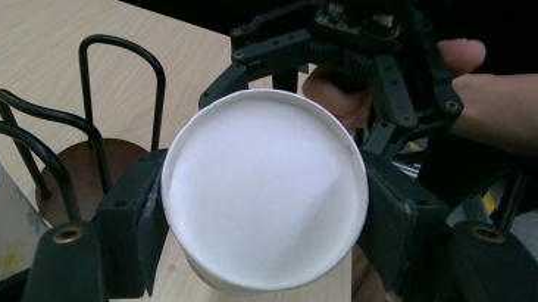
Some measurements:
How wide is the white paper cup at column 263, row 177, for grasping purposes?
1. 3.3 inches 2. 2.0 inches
2
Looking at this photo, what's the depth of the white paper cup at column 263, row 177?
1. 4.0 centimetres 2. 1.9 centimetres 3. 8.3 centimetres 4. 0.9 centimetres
3
